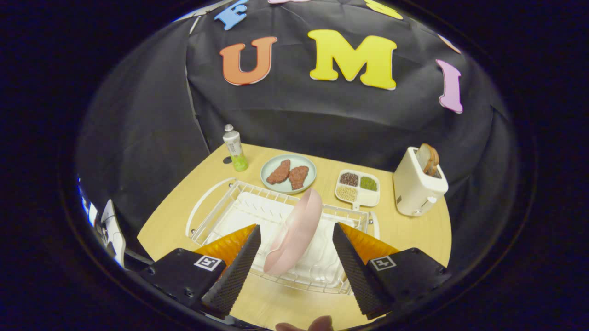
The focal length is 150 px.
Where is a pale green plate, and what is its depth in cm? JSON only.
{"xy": [271, 168], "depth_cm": 58.4}
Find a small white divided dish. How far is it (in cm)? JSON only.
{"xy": [359, 187], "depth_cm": 49.2}
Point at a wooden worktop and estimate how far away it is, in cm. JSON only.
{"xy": [414, 230], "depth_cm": 33.8}
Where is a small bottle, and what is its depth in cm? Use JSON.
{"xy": [234, 147], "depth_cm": 49.0}
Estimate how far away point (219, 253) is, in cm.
7.9
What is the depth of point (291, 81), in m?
0.478
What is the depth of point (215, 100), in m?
0.611
